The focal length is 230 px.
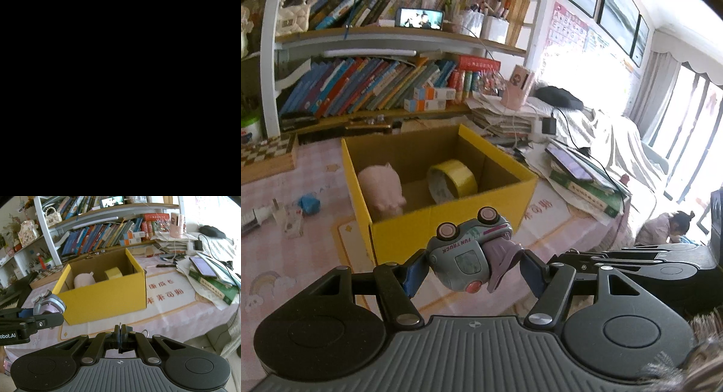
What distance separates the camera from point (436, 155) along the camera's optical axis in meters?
0.45

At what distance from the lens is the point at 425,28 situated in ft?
1.77

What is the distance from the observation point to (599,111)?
172.3cm

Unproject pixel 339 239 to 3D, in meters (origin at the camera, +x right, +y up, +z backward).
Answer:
(-0.209, -0.061, -0.303)

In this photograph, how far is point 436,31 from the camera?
56.5 centimetres

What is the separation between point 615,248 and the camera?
76.5 centimetres

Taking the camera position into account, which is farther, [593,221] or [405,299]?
[593,221]

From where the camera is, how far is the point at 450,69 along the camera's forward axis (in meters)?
0.75

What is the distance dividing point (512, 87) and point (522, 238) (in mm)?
585

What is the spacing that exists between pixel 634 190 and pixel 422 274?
199.8cm

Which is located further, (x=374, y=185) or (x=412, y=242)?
(x=374, y=185)

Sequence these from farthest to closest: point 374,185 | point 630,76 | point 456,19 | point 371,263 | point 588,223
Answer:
point 630,76, point 456,19, point 588,223, point 374,185, point 371,263

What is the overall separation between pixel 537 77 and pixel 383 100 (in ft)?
3.54

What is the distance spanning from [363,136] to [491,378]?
1.246 feet

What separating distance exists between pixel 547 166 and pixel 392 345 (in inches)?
24.28

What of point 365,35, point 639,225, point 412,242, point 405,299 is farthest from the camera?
point 639,225

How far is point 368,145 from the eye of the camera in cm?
34.9

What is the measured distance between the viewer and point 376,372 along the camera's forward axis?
0.04 m

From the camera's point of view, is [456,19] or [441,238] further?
[456,19]

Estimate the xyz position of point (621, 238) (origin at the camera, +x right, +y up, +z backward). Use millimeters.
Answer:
(575, -147, -732)

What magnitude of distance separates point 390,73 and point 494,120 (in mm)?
389

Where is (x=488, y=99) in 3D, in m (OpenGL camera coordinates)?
(0.057, 0.371, -0.777)

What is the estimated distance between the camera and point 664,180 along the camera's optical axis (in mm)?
2194
